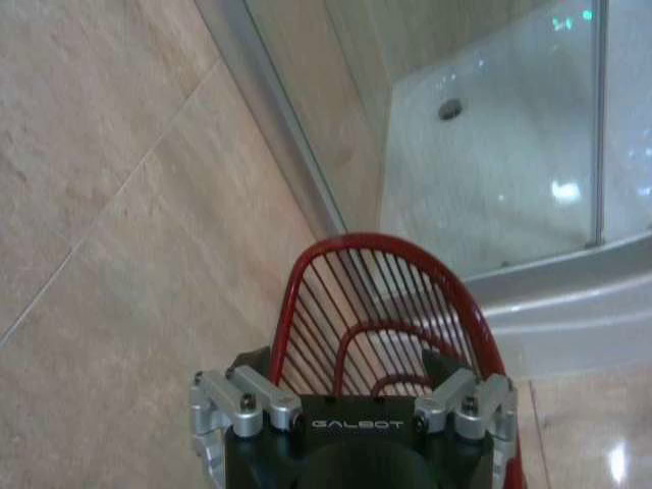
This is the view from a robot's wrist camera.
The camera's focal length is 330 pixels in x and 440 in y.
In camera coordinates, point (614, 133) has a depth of 15 inches.
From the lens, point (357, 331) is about 18 inches away.
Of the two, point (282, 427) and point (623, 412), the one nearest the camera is point (282, 427).
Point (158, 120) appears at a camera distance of 11 inches.
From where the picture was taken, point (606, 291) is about 19 inches away.
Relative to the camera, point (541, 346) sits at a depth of 21 inches.
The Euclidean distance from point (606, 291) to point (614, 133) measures 7 inches.
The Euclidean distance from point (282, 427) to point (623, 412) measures 25 inches.
